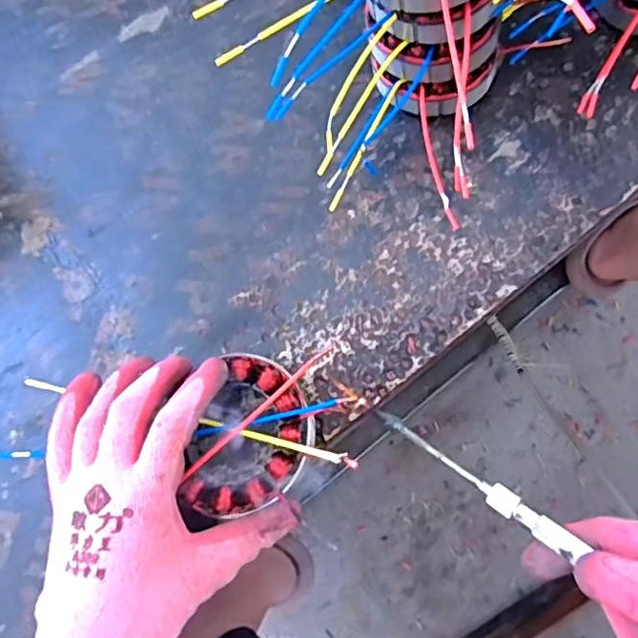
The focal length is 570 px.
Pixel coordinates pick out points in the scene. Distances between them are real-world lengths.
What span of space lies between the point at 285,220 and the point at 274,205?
1.4 cm

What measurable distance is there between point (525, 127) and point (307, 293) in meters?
0.191

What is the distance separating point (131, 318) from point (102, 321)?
0.020 meters

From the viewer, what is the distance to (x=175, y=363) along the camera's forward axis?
33.9 cm

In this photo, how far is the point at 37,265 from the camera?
41.9cm

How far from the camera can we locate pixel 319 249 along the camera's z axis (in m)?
0.386

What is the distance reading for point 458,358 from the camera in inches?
29.66

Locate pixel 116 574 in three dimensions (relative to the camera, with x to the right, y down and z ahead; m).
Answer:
(-0.089, 0.112, 0.279)

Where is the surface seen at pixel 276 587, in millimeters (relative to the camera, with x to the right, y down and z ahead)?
(-46, 303, 700)

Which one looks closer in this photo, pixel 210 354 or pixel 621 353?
pixel 210 354

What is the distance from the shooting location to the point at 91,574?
0.919ft

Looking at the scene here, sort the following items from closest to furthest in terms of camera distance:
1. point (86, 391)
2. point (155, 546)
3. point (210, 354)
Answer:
point (155, 546) → point (86, 391) → point (210, 354)

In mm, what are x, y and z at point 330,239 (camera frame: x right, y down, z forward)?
(8, -55, 387)

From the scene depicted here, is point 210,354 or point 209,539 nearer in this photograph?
point 209,539

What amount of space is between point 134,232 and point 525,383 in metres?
0.656

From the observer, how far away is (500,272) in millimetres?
358

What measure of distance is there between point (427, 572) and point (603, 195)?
0.657 m

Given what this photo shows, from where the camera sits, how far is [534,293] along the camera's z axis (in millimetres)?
745

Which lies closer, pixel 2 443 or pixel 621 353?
pixel 2 443

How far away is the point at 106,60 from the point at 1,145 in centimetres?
10.5

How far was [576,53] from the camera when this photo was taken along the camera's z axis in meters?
0.387

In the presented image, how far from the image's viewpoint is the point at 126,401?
0.318m

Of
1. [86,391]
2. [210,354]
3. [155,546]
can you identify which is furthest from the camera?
[210,354]
